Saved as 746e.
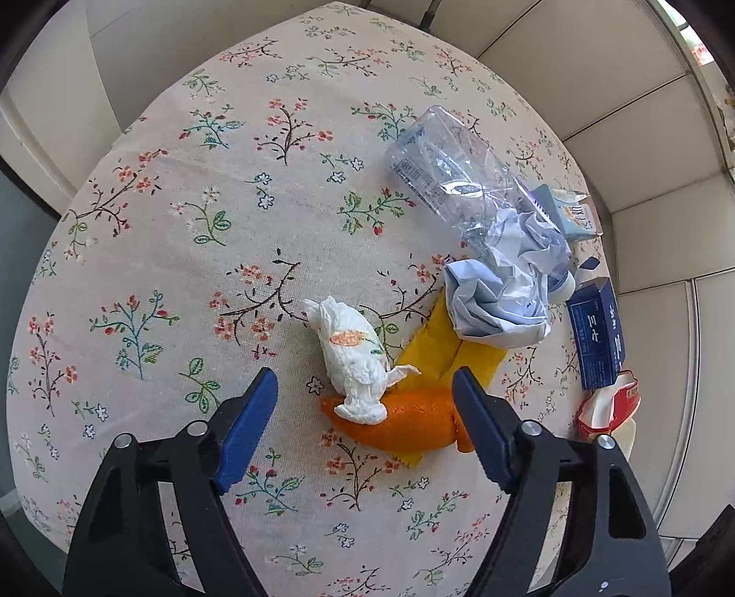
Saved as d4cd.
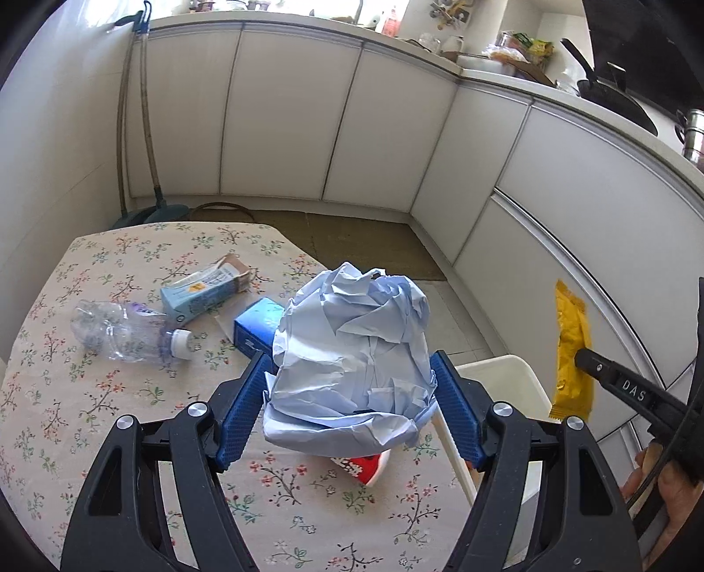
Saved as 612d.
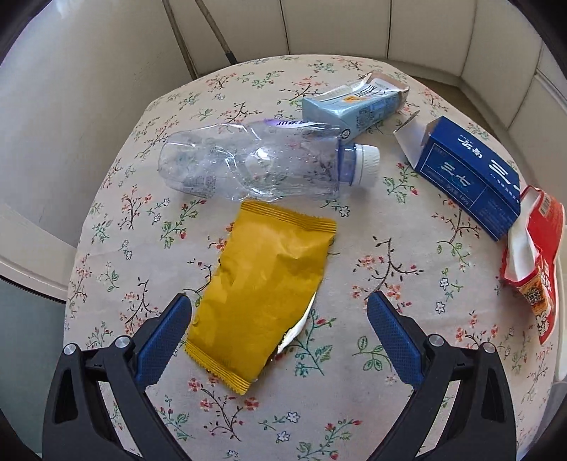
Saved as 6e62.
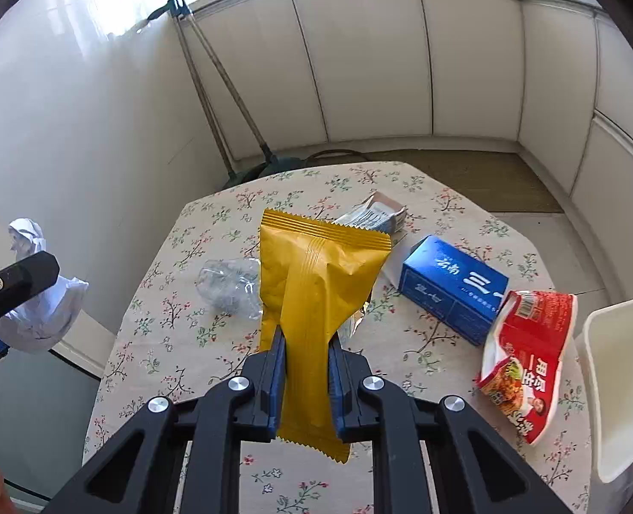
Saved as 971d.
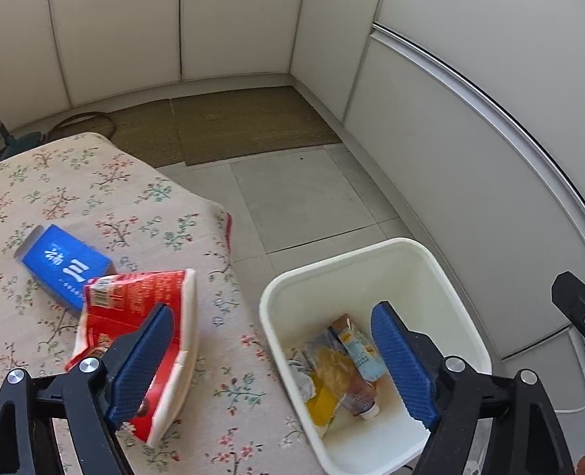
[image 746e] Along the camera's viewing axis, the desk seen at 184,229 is 12.4 cm out.
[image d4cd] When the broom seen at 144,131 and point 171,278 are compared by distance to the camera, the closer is point 171,278.
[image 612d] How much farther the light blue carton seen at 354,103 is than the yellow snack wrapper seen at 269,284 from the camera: 2.6 cm.
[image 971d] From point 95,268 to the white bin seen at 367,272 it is 29.6 cm.
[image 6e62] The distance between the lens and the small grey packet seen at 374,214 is 31.3 cm.
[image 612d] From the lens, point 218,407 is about 11.2 cm away.
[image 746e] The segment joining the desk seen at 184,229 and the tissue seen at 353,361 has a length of 11.1 cm.
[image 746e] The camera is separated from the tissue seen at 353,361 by 11.7 cm.
